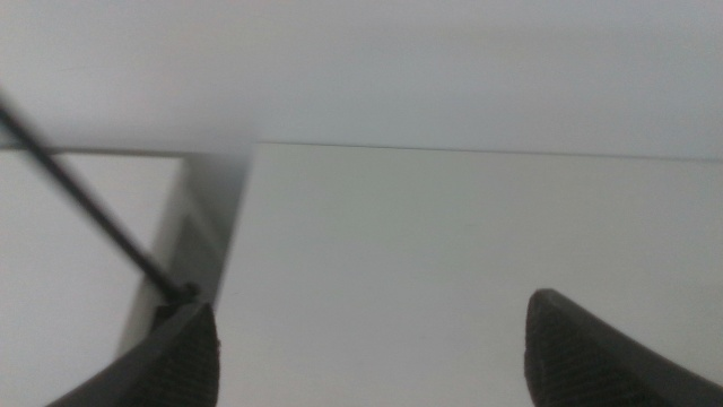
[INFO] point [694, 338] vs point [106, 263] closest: point [694, 338]
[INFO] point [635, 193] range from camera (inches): 24.7
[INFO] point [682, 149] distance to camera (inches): 25.2
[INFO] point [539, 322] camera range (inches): 4.4
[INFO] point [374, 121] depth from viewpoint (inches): 25.4
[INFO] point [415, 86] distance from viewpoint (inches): 23.1
